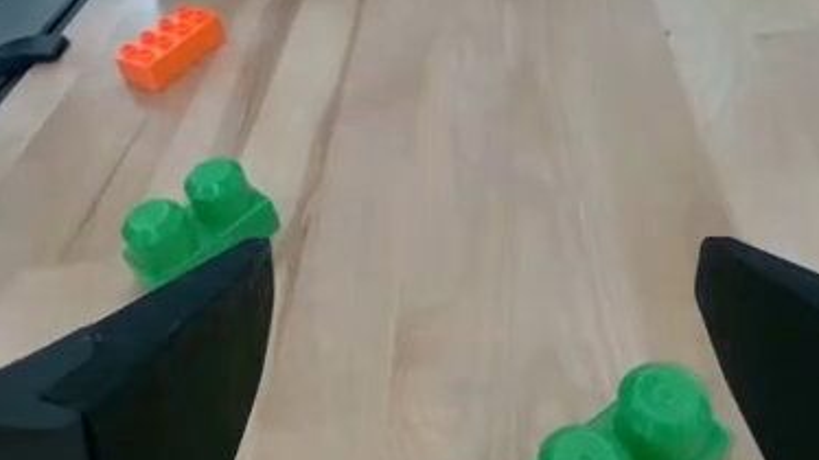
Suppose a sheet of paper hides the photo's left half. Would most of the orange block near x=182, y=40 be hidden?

yes

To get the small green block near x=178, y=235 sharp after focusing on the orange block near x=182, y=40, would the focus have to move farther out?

no

